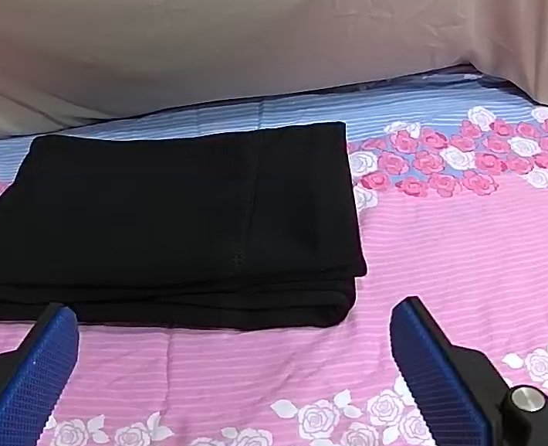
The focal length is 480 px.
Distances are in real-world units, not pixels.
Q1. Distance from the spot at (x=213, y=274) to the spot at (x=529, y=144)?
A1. 31.1 centimeters

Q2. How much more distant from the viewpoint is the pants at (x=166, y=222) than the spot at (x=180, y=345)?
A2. 6.4 centimeters

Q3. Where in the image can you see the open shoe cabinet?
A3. not found

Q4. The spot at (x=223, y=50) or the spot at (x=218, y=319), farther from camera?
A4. the spot at (x=223, y=50)

